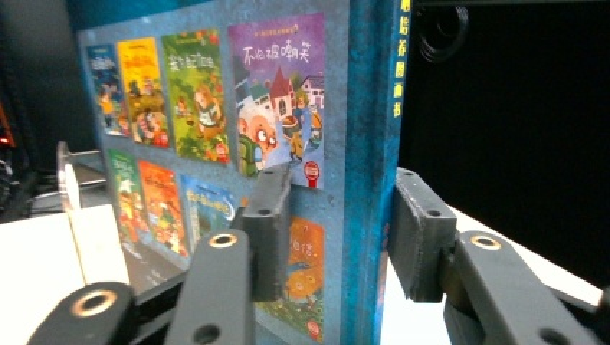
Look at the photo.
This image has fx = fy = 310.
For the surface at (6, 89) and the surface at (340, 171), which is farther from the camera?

the surface at (6, 89)

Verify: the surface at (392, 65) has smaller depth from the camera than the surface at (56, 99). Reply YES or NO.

YES

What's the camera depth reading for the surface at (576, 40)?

39.7in

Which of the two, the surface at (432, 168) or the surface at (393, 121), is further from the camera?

the surface at (432, 168)

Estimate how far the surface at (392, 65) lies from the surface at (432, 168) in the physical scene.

62.2in

